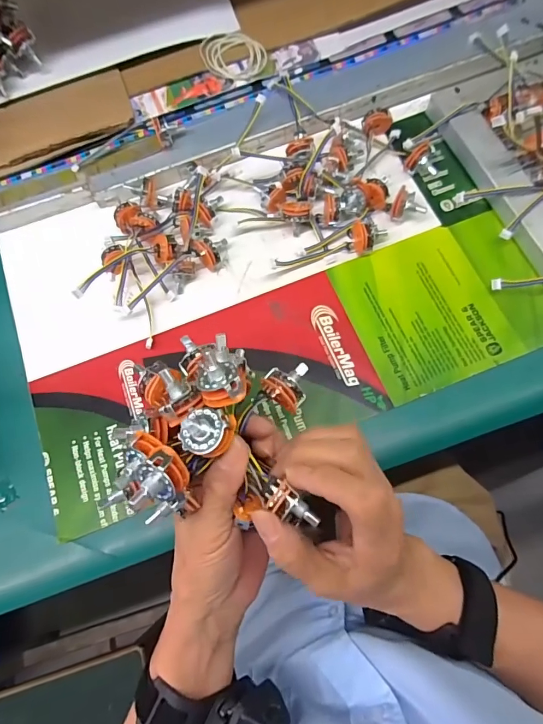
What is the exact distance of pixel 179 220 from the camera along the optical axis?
0.377 metres

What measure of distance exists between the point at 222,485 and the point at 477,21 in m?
0.511

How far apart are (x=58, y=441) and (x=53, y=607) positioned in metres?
0.841

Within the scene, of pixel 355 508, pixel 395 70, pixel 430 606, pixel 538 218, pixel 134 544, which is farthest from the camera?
pixel 395 70

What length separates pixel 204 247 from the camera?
14.18 inches

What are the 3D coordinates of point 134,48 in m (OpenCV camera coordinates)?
(-0.141, -0.322, 0.423)

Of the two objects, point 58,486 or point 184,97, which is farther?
point 184,97

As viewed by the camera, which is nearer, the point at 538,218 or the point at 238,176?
the point at 538,218

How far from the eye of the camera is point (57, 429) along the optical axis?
0.338 m

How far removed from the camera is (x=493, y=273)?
360 millimetres

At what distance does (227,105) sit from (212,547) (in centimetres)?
40.2

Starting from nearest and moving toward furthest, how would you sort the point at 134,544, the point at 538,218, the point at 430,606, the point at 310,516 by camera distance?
the point at 310,516, the point at 430,606, the point at 134,544, the point at 538,218

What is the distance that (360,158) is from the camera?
392mm

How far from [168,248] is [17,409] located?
7.40 inches

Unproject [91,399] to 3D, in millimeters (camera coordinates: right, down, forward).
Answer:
(-151, 31, 345)

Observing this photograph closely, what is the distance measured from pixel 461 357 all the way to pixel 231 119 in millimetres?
316

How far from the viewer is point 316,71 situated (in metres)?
0.414

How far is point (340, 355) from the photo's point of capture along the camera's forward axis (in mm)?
345

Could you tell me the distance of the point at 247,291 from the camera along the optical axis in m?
0.372

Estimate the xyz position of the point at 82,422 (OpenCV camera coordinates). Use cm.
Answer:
(-15.5, 5.0, 33.8)

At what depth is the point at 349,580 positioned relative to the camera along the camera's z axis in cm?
23.2

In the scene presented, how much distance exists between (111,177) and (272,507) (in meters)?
0.344

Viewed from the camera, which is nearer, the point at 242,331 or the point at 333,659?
the point at 333,659
